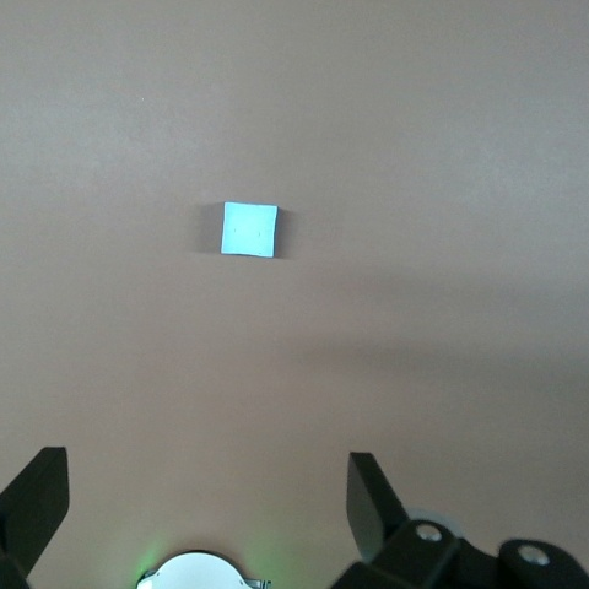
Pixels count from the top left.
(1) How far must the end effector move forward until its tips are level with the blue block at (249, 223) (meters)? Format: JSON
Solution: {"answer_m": 0.402}
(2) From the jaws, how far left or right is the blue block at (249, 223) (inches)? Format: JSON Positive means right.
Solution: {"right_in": 0.9}
